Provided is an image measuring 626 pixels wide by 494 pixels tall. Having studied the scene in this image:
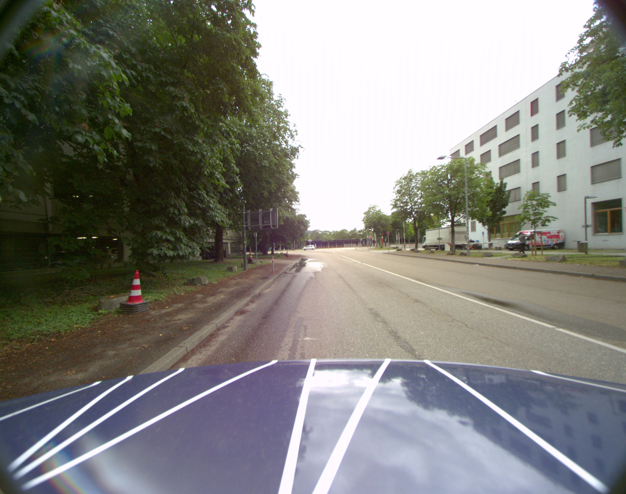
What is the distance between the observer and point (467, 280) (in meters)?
9.16

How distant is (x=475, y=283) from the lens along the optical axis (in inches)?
340

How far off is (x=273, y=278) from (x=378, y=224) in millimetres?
37495

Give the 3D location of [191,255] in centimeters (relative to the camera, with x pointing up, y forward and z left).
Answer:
(-20, 741, 415)

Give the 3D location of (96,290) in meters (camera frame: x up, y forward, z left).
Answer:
(-1.33, 7.09, 7.04)

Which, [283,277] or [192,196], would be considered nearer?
[192,196]

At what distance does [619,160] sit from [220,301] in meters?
36.7

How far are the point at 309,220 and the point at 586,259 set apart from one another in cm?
2791

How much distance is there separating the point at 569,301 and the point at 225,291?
1037 cm

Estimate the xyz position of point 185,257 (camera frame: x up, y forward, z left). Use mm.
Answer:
(-268, 7082, 4154)

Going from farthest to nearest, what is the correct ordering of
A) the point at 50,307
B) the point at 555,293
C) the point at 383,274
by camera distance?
the point at 383,274, the point at 555,293, the point at 50,307

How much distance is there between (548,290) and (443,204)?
16.8 meters

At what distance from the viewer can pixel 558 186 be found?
26375 mm

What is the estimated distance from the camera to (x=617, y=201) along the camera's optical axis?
2351cm

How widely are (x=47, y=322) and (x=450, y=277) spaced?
12.9 m

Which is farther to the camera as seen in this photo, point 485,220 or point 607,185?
point 485,220

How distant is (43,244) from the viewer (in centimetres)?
547

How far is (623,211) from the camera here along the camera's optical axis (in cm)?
2091

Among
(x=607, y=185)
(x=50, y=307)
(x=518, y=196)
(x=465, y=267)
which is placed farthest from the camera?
(x=518, y=196)

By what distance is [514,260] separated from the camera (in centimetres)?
1407

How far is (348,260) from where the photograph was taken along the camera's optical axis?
2395cm

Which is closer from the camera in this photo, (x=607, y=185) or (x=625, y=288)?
(x=625, y=288)

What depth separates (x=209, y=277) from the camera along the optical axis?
35.8ft
